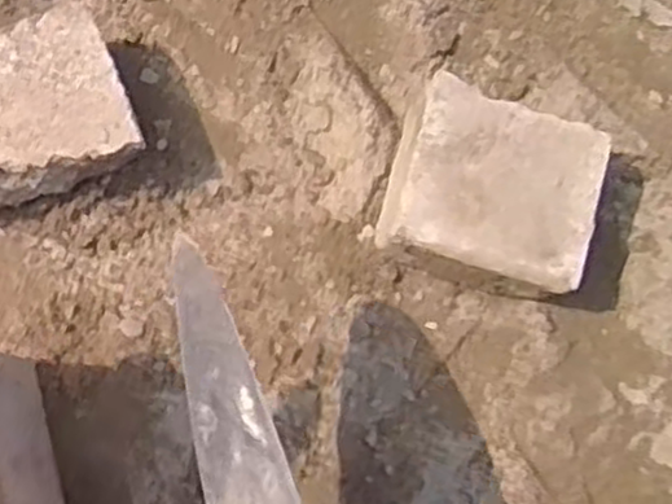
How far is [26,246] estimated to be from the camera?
1.777ft

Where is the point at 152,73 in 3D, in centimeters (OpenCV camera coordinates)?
(-11.7, -11.3, 57.0)

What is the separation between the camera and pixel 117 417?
1.764 ft

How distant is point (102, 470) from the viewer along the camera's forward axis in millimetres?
533

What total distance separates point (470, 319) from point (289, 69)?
18.9cm

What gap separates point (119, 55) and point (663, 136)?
0.34 meters

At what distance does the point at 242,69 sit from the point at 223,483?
0.27 m

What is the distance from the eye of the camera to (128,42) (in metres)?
0.57

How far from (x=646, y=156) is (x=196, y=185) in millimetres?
276

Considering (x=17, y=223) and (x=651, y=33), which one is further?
(x=651, y=33)

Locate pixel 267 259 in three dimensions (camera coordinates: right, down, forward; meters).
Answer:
(-0.043, 0.004, 0.568)

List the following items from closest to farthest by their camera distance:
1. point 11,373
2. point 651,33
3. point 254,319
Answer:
point 11,373 < point 254,319 < point 651,33

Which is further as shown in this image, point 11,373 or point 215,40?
point 215,40

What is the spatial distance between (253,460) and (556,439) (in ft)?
0.78

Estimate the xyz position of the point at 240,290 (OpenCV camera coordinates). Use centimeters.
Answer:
(-5.9, 2.3, 56.3)

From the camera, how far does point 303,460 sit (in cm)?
55.3

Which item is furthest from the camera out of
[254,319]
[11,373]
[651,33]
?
[651,33]

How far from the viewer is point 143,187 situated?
1.828 feet

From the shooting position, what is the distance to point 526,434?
573 mm

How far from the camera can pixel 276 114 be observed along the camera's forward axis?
579 millimetres

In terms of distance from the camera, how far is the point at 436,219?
523 millimetres

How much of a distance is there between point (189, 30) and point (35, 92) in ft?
0.39
